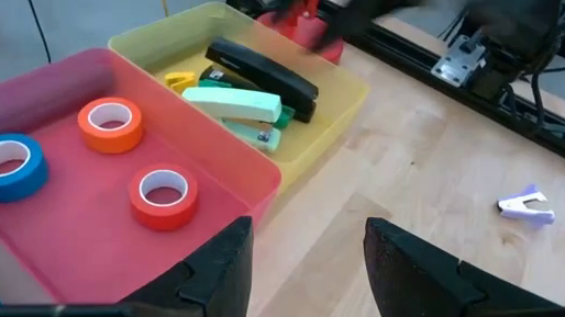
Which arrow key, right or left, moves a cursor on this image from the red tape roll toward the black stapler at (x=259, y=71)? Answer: right
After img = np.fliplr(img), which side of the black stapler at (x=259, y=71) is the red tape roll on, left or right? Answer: right
